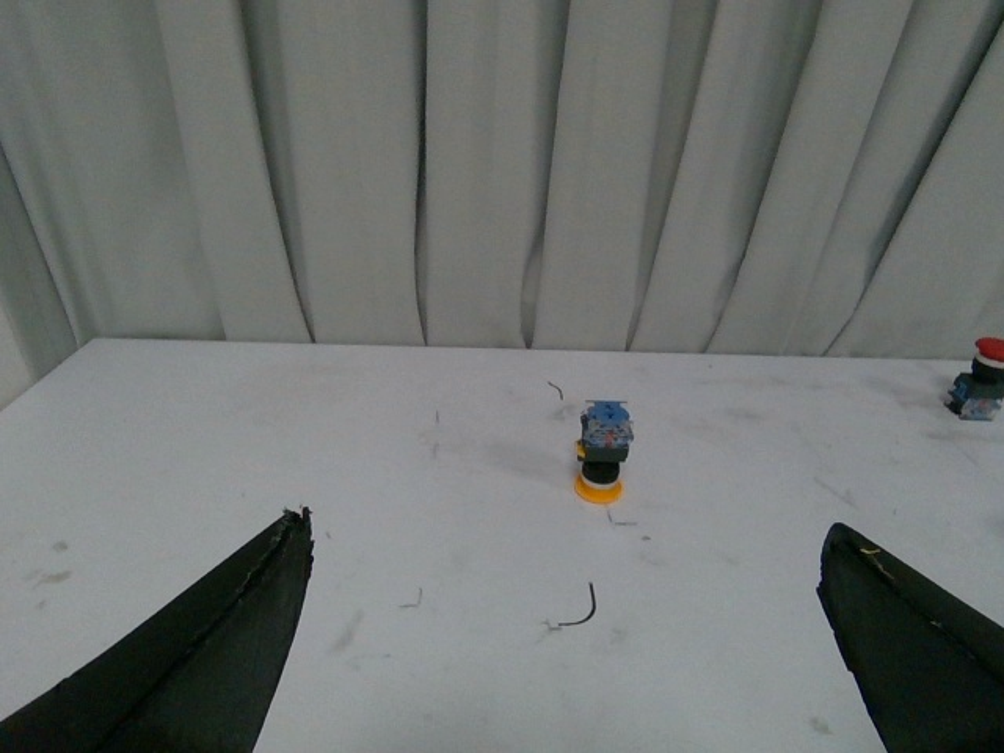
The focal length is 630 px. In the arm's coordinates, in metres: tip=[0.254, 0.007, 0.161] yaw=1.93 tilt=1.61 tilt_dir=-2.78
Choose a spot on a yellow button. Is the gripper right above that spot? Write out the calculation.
Yellow button: pixel (601, 454)
Going straight down, the gripper lands: below the picture
Error right in the picture ≈ 0.074 m
Error up in the picture ≈ 0.309 m
Picture right, in the arm's axes = (cos(yaw), sin(yaw)) = (cos(1.93), sin(1.93)) = (-0.352, 0.936)
Picture up, in the arm's axes = (-sin(yaw), cos(yaw)) = (-0.936, -0.352)
Move = error right * picture right + error up * picture up = 0.074 * (-0.352, 0.936) + 0.309 * (-0.936, -0.352) = (-0.315, -0.040) m
Goal = tip + move = (0.254, 0.007) + (-0.315, -0.040) = (-0.061, -0.033) m
Length of the move = sqrt((-0.315)^2 + (-0.040)^2) = 0.318 m
Lined up (within 0.02 m)? 0.318 >= 0.02, so no
